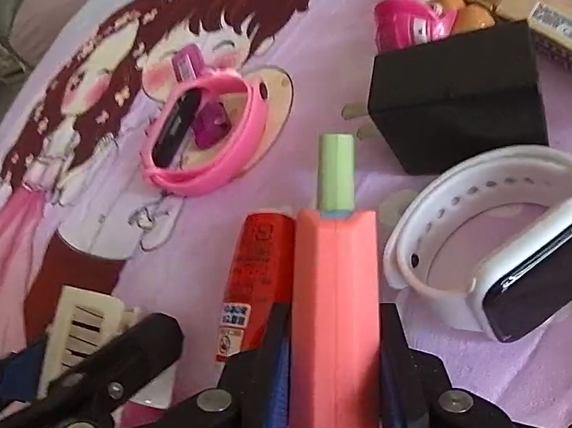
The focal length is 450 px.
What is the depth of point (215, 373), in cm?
14.6
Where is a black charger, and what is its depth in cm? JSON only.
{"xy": [458, 101], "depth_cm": 11.5}
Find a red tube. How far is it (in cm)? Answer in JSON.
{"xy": [258, 268], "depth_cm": 13.8}
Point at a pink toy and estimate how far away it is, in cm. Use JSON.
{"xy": [415, 6], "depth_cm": 13.8}
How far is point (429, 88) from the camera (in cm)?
12.0
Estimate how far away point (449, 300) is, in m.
0.103
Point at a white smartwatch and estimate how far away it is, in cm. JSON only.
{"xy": [509, 261], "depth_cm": 9.3}
